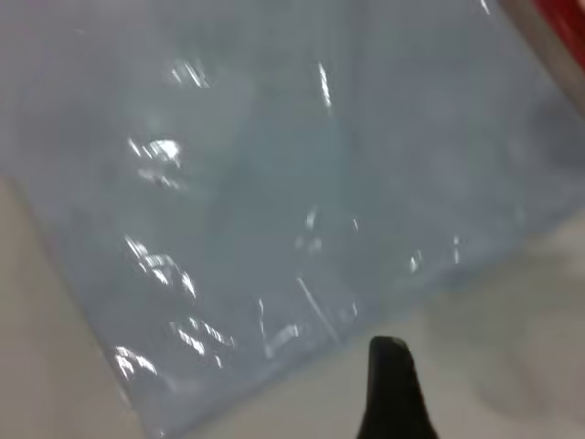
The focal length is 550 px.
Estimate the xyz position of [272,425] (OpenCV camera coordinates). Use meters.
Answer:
(-0.006, 0.085, 0.236)

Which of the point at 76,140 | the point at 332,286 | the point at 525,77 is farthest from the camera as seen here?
the point at 76,140

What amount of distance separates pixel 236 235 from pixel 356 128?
6.7 centimetres

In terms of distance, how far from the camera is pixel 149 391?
0.850ft

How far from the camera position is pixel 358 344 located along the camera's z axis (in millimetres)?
216

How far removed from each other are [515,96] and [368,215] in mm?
64

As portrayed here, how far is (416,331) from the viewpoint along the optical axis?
207 mm

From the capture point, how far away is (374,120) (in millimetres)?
202

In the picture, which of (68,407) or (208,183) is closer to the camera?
(208,183)

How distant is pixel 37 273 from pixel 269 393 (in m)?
0.13

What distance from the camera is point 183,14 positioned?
0.23 m

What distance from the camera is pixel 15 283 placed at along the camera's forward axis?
0.28 metres

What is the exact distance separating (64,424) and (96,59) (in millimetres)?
180

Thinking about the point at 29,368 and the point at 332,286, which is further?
the point at 29,368

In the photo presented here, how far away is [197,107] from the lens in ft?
0.75

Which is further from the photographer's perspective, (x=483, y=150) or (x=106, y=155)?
(x=106, y=155)

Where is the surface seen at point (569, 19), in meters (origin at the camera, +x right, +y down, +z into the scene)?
(0.088, -0.064, 0.174)

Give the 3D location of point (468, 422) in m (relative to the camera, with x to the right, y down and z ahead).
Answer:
(0.066, 0.072, 0.204)

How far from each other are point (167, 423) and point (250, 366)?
0.06 metres

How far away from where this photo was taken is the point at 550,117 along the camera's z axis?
181 mm

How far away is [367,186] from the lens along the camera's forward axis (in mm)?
207

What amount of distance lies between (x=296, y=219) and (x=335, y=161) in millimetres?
28

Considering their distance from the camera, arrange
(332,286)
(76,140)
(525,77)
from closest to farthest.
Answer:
(525,77), (332,286), (76,140)
